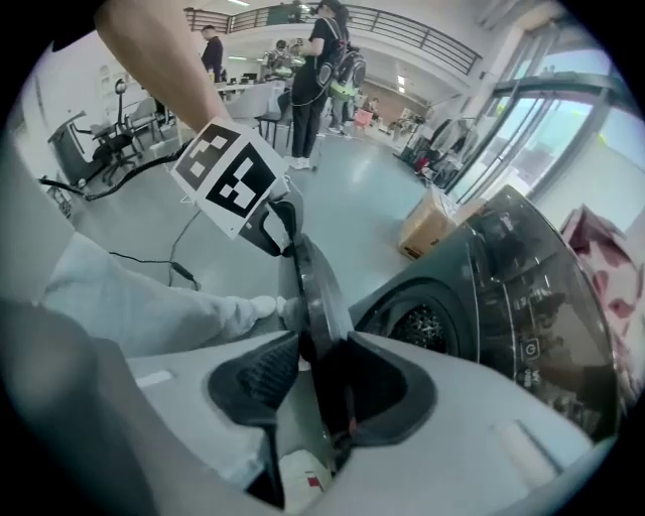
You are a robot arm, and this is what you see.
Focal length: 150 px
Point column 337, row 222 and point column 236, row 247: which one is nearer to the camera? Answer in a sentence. It's point column 236, row 247.
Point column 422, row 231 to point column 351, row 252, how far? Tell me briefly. Roughly 55.9 cm in a straight line.
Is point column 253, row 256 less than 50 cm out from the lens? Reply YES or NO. NO
